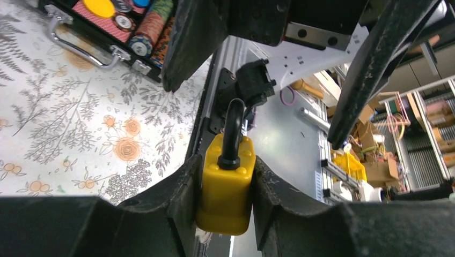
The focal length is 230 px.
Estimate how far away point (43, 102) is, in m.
0.327
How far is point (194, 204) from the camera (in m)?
0.113
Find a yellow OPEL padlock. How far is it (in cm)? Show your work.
Position in the image: (223, 212)
Edges: (220, 233), (240, 100)
Span in pixels = √((240 - 220)² + (233 - 100)²) = 134 px
True span ≈ 6.4 cm
Depth = focal length · true span / span in pixels = 230 · 6.4 / 134 = 11.0 cm
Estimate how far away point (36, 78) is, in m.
0.329
